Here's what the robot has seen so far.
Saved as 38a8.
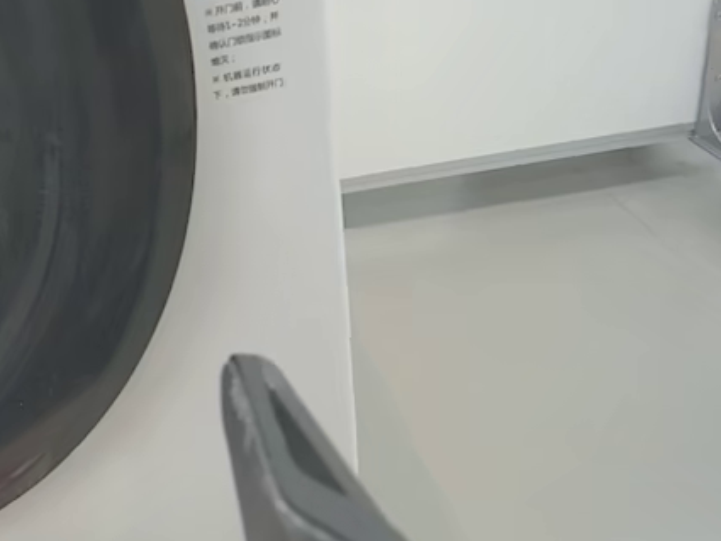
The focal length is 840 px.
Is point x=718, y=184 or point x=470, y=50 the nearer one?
point x=470, y=50
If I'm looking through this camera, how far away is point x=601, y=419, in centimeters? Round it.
83
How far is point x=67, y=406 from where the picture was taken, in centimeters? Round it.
39
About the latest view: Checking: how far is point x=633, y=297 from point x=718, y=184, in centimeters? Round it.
29
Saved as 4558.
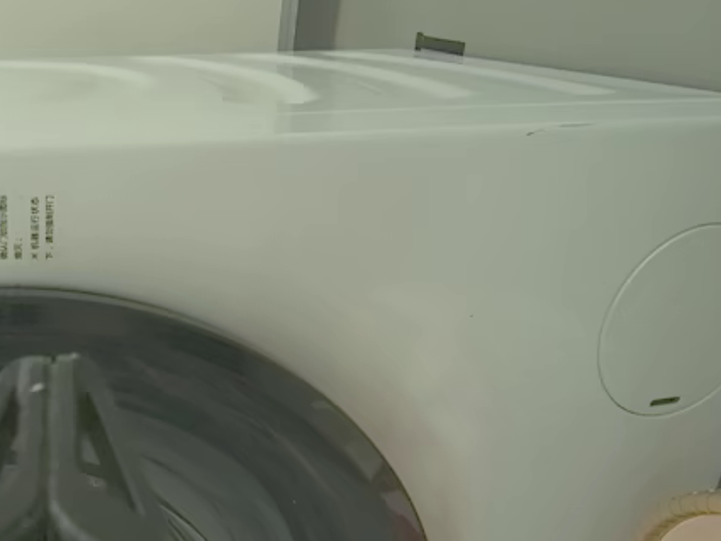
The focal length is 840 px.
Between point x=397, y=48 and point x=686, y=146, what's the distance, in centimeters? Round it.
55
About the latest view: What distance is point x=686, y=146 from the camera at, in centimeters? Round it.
50
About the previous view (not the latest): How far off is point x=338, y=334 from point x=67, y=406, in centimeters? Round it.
14
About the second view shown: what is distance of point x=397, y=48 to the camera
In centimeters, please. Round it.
100
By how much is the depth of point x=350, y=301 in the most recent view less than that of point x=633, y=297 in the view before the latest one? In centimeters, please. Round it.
57
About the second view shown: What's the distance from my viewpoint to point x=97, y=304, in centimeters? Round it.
36
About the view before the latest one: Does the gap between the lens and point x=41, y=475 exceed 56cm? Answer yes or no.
No.
